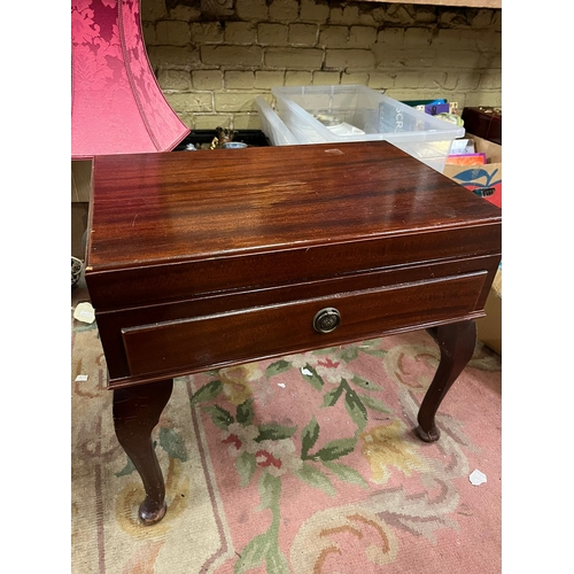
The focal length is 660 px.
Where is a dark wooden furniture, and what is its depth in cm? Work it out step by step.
Location: (274, 266)
Edge pixels: (92, 297), (498, 229)
Apparent size = sqrt((498 - 92)^2 + (297 - 229)^2) = 412 px
Actual size: about 52.3 cm
Distance from the camera = focal length * actual size / apparent size = 660 * 52.3 / 412 = 83.8 cm
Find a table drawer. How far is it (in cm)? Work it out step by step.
Location: (297, 326)
Edge pixels: (129, 354), (480, 292)
Apparent size = sqrt((480 - 129)^2 + (354 - 292)^2) = 356 px
Actual size: about 45.2 cm
Distance from the camera = focal length * actual size / apparent size = 660 * 45.2 / 356 = 83.8 cm
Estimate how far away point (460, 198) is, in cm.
89.6
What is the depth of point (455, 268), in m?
0.87
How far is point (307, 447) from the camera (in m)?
1.09
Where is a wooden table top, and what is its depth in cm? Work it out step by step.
Location: (266, 200)
Edge pixels: (91, 210), (490, 203)
Apparent size = sqrt((490 - 91)^2 + (210 - 203)^2) = 399 px
Actual size: about 52.6 cm
Distance from the camera = focal length * actual size / apparent size = 660 * 52.6 / 399 = 87.0 cm
